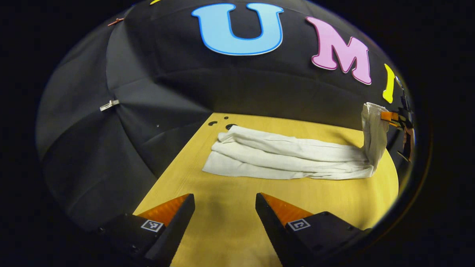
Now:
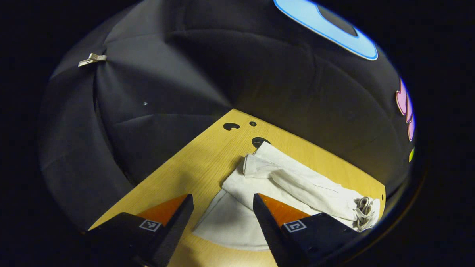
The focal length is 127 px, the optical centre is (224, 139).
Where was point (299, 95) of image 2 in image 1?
[242, 93]
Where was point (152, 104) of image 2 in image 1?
[161, 125]
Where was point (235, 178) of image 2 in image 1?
[215, 145]
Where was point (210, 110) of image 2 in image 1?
[199, 117]
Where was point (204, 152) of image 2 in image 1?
[201, 138]
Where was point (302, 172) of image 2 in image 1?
[258, 134]
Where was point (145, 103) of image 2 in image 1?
[157, 125]
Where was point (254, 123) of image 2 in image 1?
[227, 117]
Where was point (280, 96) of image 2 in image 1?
[233, 97]
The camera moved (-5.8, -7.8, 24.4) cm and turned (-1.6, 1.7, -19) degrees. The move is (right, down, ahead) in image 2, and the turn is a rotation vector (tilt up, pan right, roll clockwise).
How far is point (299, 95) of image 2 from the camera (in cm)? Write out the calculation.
In image 1: (242, 93)
Lens distortion: too large to triangulate
Depth ≈ 27.5 cm
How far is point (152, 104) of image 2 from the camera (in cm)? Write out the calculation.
In image 1: (161, 125)
Lens distortion: too large to triangulate
Depth ≈ 38.8 cm
